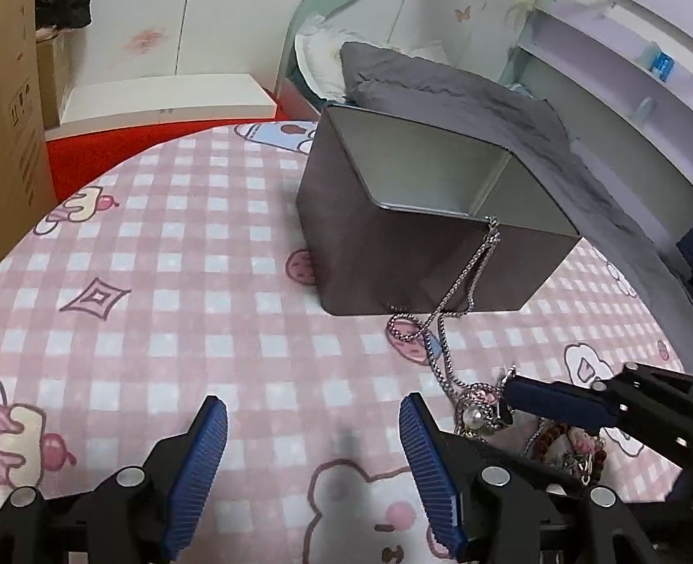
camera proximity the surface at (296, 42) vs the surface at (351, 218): the surface at (351, 218)
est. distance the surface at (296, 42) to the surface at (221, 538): 136.5 centimetres
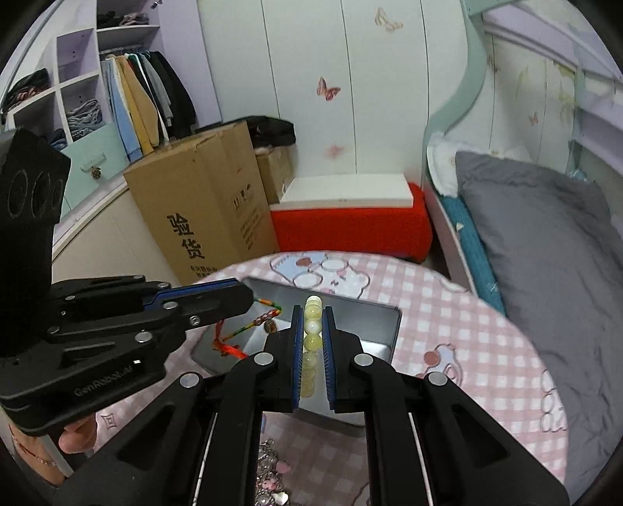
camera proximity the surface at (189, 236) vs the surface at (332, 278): the surface at (332, 278)
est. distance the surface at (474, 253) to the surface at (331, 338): 75.7 centimetres
